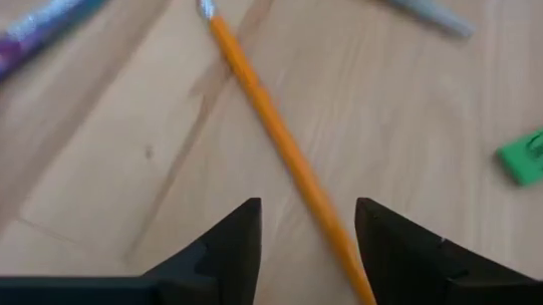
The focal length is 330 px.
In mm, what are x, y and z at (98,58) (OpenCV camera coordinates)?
(-81, -44, 152)

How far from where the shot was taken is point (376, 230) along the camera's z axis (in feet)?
0.285

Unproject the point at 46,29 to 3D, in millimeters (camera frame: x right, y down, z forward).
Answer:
(-104, -57, 150)

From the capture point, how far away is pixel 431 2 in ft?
0.578

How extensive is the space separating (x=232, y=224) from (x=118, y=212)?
0.064m

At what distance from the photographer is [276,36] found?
0.165 m

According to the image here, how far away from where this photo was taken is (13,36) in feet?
0.476

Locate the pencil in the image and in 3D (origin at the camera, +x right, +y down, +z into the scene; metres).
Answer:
(275, 135), at (0.002, -0.007, 0.139)

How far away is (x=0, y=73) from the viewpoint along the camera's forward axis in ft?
0.458

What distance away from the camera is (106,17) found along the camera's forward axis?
162 millimetres

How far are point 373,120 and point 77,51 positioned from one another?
0.142 metres

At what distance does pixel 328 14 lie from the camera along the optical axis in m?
0.174

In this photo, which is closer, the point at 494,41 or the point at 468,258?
the point at 468,258

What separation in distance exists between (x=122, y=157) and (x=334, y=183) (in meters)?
0.088

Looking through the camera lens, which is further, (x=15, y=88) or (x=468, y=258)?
(x=15, y=88)

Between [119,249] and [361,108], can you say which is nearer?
[119,249]

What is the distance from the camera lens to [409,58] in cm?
16.6

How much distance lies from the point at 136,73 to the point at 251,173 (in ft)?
0.236
